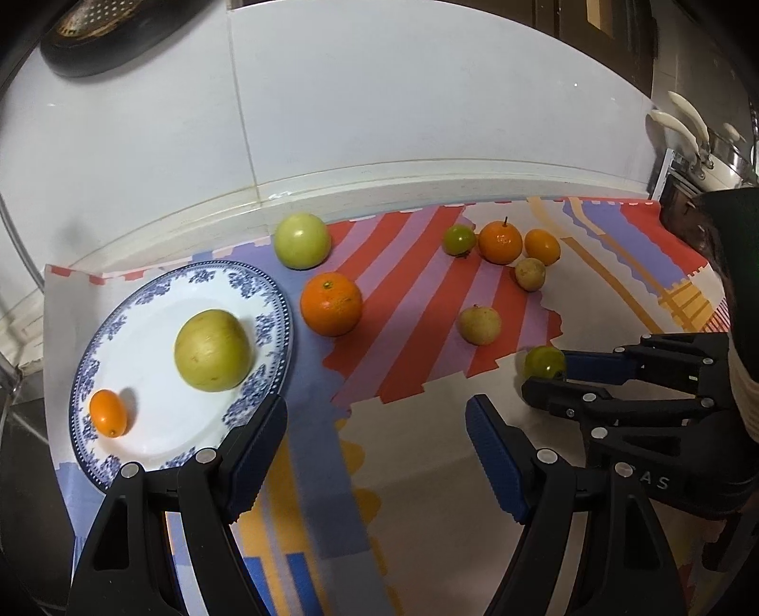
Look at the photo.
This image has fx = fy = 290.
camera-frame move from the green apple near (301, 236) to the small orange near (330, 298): 3.2 cm right, 5.4 cm down and 4.6 cm back
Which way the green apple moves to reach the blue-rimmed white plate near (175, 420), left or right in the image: left.
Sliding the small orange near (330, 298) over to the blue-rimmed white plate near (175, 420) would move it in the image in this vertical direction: down.
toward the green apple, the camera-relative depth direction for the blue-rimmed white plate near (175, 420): farther
